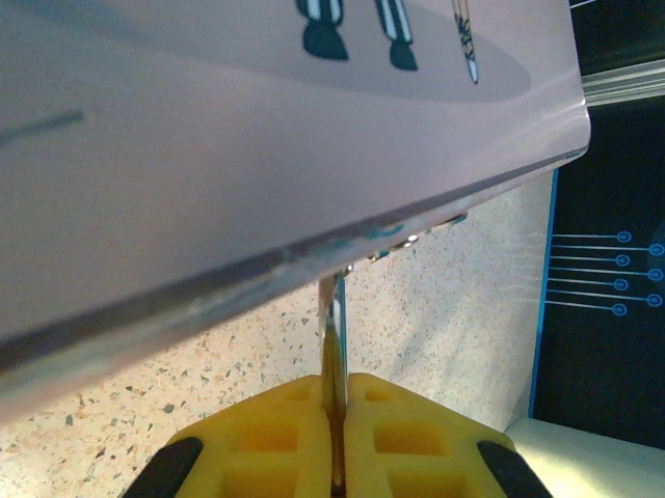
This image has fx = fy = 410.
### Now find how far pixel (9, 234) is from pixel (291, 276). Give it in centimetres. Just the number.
3.4

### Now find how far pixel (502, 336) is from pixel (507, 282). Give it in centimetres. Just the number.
5.9

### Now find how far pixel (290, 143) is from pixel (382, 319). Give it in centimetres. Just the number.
19.3

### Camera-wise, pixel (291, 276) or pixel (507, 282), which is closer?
pixel (291, 276)

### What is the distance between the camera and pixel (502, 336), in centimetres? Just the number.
43.7

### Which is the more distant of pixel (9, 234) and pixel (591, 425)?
pixel (591, 425)

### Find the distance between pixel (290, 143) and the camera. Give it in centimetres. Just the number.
6.3

